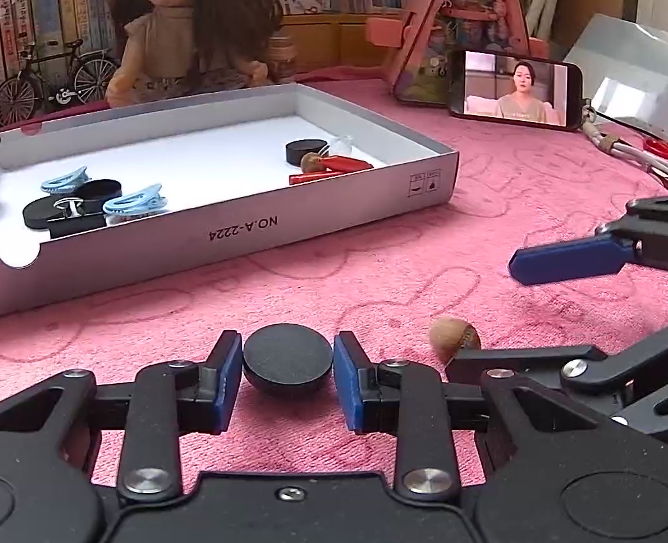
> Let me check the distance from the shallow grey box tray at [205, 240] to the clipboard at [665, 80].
674 mm.
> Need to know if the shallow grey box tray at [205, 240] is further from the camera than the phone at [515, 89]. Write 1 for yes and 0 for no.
0
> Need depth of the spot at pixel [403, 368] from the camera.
109 mm.
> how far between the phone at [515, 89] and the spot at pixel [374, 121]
223 mm.
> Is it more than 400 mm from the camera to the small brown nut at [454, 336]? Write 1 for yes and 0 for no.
0
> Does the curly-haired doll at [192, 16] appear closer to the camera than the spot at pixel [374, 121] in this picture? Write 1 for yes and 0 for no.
0
